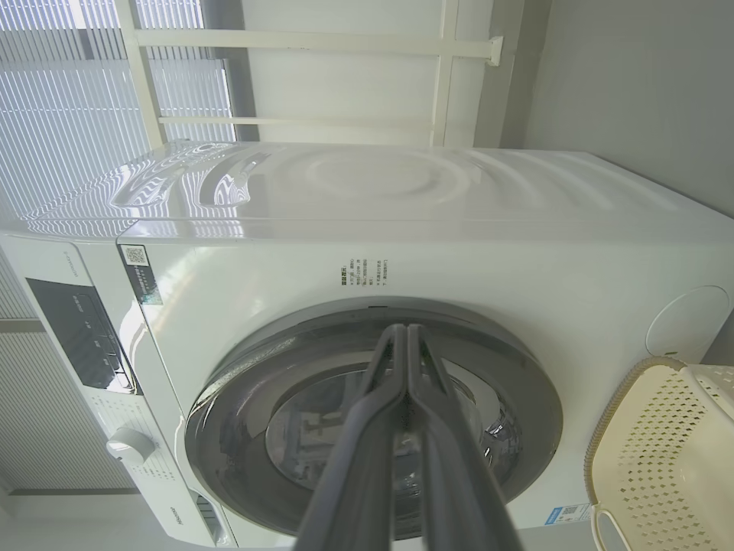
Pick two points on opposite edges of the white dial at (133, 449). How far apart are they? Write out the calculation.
Physical size ≈ 5.3 cm
Endpoints: (115, 433), (145, 460)
Size in the image = √((145 - 115)² + (460 - 433)²) = 40 px
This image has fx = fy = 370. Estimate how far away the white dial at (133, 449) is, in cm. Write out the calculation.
Distance = focal length × physical size / size in the image = 370 × 5.3 / 40 = 49.0 cm
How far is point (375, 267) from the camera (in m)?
0.37
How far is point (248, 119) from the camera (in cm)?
115.2
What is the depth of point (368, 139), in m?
1.21
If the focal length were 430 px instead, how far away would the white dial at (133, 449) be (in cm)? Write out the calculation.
Distance = focal length × physical size / size in the image = 430 × 5.3 / 40 = 57.0 cm
